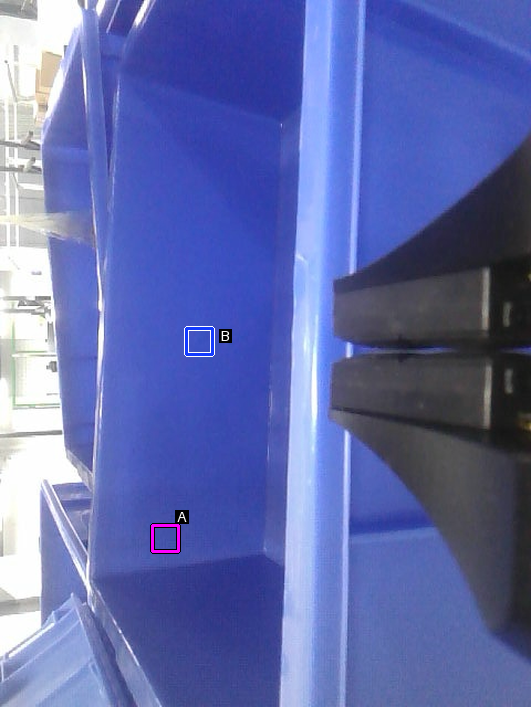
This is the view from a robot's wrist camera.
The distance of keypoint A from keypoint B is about 183 millimetres.
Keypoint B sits 511 millimetres from the camera.
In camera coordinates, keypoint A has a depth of 499 millimetres.
